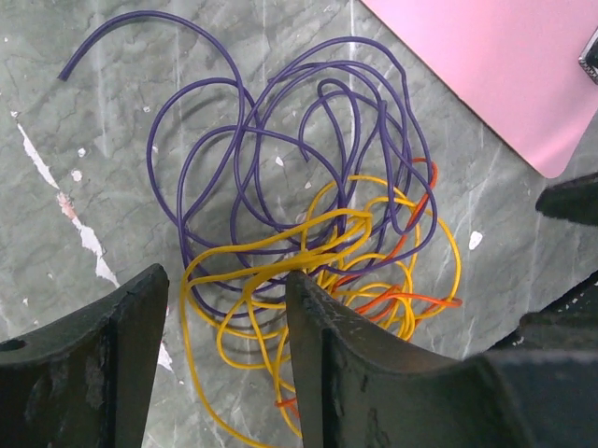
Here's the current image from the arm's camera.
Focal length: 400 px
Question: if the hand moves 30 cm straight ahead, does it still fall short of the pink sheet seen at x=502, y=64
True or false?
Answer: False

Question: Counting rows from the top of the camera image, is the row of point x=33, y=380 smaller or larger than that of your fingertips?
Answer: Larger

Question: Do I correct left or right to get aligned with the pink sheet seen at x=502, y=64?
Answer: Right

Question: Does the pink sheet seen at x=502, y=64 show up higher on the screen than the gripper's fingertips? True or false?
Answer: True

